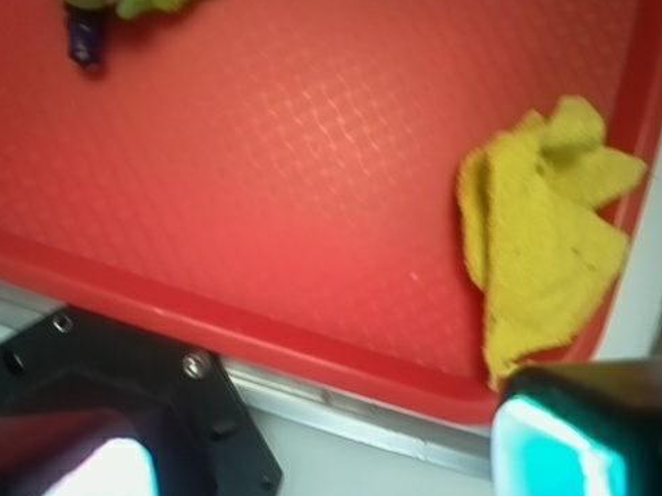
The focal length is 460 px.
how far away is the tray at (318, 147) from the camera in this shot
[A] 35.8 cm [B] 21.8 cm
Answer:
[B]
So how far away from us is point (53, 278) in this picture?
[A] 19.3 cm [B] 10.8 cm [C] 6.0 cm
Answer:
[A]
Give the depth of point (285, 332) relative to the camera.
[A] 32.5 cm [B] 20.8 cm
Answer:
[B]
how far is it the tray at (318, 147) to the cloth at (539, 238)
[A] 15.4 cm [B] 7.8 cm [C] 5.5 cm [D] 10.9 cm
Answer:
[D]
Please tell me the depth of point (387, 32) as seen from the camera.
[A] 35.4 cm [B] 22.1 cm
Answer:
[B]
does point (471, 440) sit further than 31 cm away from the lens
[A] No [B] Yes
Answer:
[A]
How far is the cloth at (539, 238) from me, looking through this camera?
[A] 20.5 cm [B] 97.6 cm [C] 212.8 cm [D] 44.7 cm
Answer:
[A]
